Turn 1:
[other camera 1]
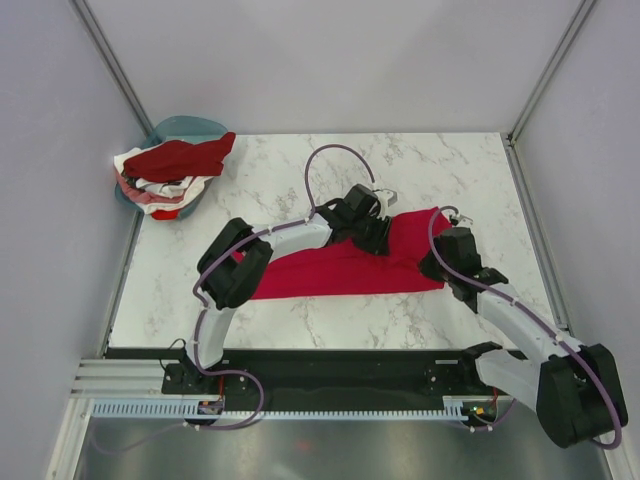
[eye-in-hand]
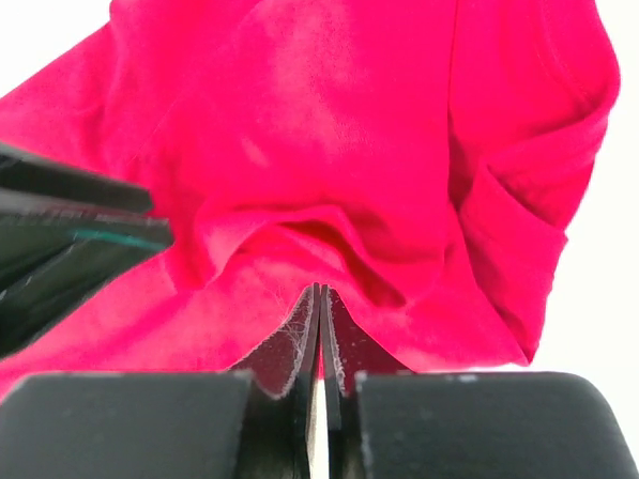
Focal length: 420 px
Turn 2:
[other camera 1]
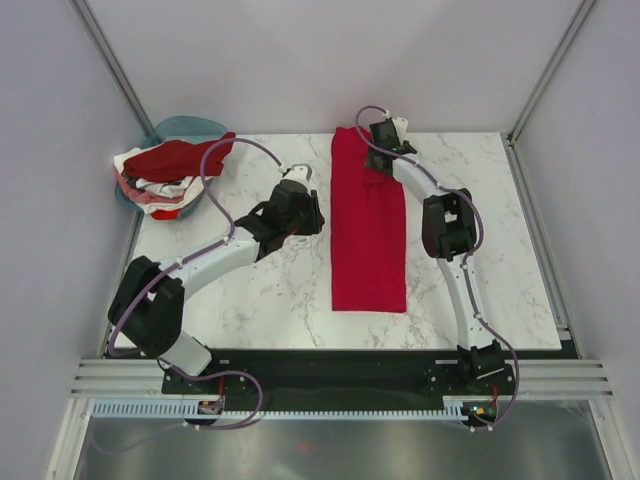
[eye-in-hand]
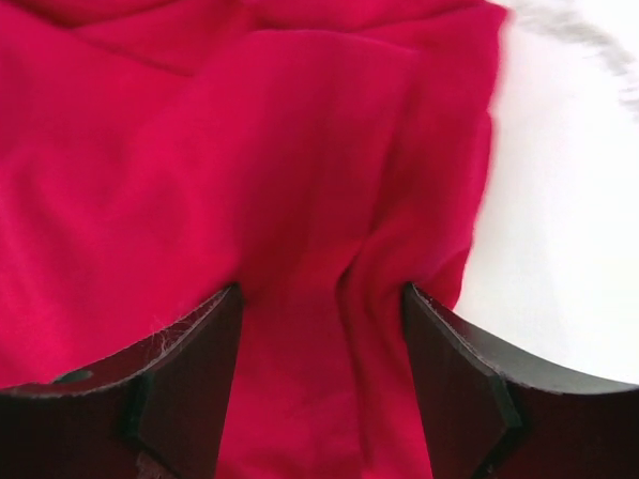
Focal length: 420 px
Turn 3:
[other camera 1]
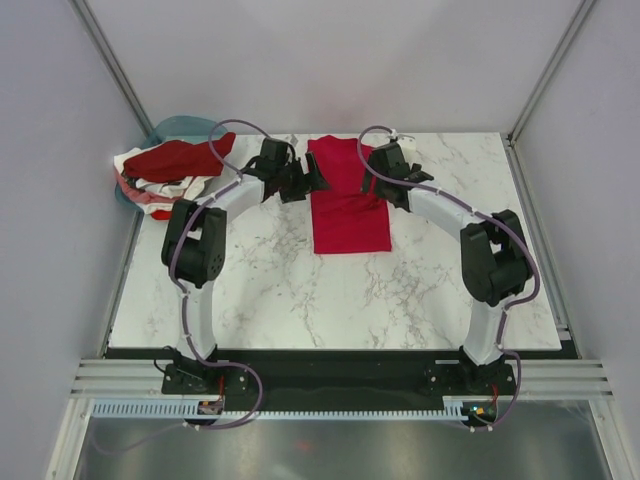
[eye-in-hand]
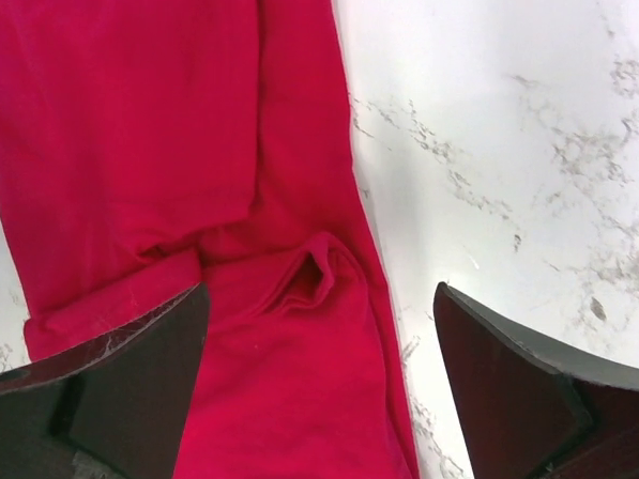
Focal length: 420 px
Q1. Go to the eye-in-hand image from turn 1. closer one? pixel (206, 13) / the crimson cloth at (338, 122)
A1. The crimson cloth at (338, 122)

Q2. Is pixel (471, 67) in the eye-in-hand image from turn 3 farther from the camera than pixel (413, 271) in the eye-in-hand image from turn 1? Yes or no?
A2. Yes

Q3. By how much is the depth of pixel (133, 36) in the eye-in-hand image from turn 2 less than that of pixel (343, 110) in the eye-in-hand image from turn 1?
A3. 1.2in

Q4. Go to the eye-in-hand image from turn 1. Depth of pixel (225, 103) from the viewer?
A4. ~8.0in

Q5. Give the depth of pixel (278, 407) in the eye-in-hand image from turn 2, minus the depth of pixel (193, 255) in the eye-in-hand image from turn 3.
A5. -3.1in

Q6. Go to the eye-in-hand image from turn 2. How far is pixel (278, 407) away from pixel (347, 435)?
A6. ~1.1in

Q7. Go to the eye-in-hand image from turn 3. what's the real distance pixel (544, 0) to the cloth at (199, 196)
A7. ~8.4in

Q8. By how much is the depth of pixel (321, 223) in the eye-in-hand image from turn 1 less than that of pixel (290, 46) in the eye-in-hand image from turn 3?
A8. 2.1in

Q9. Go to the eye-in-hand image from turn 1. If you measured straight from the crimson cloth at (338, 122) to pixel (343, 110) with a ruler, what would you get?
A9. ~0.2in

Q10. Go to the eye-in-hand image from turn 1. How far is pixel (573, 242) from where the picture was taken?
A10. ~6.4in

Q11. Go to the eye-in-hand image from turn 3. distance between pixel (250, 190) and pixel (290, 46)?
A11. ~3.2in

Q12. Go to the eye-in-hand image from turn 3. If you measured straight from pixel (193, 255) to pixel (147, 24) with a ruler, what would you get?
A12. ~5.2in

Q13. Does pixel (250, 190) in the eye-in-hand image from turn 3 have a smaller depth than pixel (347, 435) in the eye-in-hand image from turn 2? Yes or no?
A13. No

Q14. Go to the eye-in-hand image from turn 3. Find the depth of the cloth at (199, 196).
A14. ~9.2in

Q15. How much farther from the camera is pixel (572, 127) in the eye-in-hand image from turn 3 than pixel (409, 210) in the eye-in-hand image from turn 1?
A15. 2.2in

